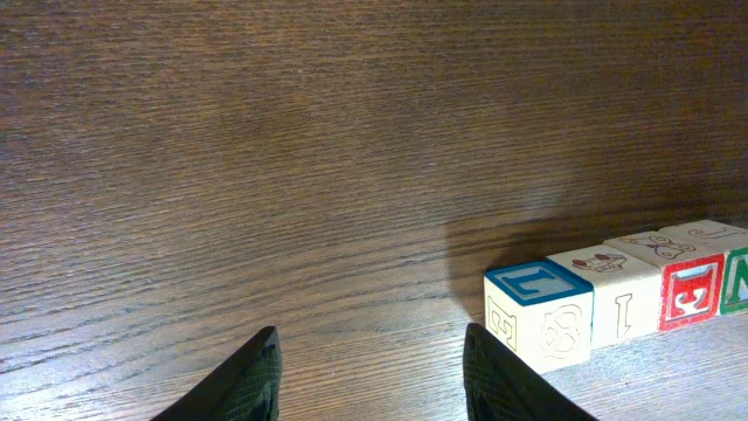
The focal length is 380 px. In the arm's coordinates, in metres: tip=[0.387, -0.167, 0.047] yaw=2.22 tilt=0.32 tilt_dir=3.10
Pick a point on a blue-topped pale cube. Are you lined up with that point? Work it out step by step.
Blue-topped pale cube: pixel (538, 310)
Going straight down, the gripper lands at: (343, 267)
Gap right in the picture: about 0.067 m
Gap up in the picture: about -0.011 m
Picture right, in the arm's axes = (cos(yaw), sin(yaw)) = (cos(2.22), sin(2.22)) = (-0.605, 0.797)
Picture up, in the arm's axes = (-sin(yaw), cos(yaw)) = (-0.797, -0.605)
Move = gap right * picture right + gap up * picture up = 0.067 * (-0.605, 0.797) + (-0.011) * (-0.797, -0.605) = (-0.032, 0.060) m
Target = tip + move = (0.387, -0.167) + (-0.032, 0.060) = (0.355, -0.107) m
Length of the move = sqrt((-0.032)^2 + 0.060^2) = 0.068 m
Lined up (within 0.02 m)? 0.068 >= 0.02, so no
